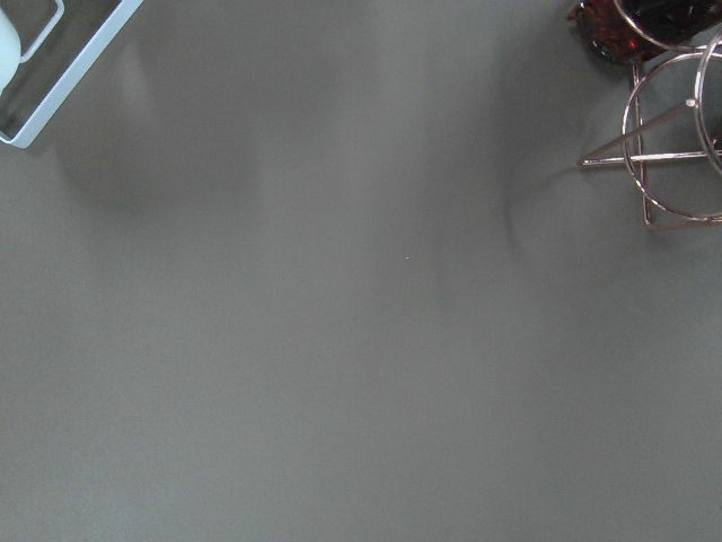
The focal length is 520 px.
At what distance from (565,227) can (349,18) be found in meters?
0.192

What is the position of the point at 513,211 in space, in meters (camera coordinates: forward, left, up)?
(0.336, -0.098, 0.040)

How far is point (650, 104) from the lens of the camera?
33.9cm

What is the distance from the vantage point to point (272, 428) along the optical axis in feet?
1.096

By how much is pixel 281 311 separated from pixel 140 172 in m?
0.125

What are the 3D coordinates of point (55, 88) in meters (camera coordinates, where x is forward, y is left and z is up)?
(0.322, 0.188, 0.114)

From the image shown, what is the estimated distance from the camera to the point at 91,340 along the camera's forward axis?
0.331 m

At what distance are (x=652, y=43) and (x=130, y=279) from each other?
347 millimetres

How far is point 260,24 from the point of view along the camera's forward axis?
0.332m

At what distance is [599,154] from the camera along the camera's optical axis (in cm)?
31.1

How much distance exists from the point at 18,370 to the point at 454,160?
30.6 centimetres

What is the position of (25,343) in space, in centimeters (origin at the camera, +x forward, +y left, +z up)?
(33.0, 21.2, -4.4)

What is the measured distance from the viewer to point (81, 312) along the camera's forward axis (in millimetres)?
331

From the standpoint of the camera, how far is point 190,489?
1.093ft

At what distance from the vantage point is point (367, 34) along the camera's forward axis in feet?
1.095

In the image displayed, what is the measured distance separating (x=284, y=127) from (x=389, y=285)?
120mm

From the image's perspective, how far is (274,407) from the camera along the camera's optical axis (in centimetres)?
33.4

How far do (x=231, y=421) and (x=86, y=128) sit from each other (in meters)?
0.207
